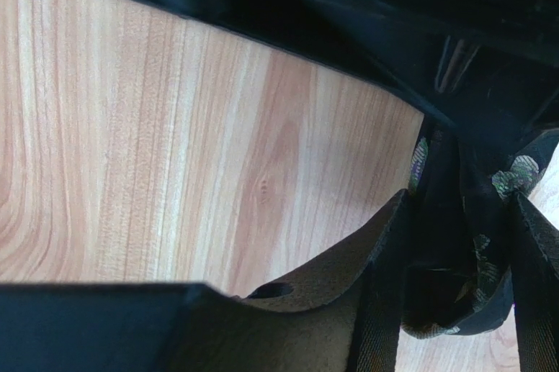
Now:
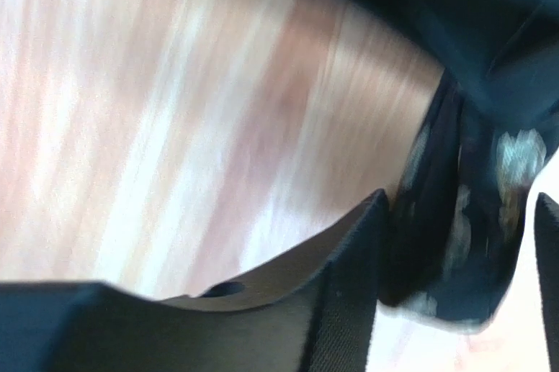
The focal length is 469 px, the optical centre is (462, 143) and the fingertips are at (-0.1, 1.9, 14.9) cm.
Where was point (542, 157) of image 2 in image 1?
[536, 172]
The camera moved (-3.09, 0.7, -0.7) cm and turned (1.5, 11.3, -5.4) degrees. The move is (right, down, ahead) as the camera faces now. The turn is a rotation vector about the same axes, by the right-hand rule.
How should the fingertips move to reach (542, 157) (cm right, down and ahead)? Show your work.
Match in image 1: (536, 172)
Lens distortion: small
With the camera's turn undone = (536, 172) rotated by (-1.5, -11.3, 5.4) degrees = (439, 186)
Shift in x = 439 - 542 = -103 px
Pixels from centre = 439 - 462 = -23 px
Depth = (focal length × move right - pixels from centre × move ahead) / shift = (469 × (-3.09) - (-23) × (-0.7)) / (-103) = (-1449.21 - 16.1) / (-103) = -1465.31 / (-103) = 14.2 cm
Right of the camera = (x - centre x) × depth / focal length = (542 - 462) × 14.2 / 469 = 2.4 cm
Down from the camera = (y - centre y) × depth / focal length = (157 - 143) × 14.2 / 469 = 0.4 cm
From the fingertips = (right, down, depth) - fingertips = (2.4, 0.4, 14.2) - (-0.1, 1.9, 14.9) = (2.5, -1.5, -0.7) cm
Between the fingers? maybe
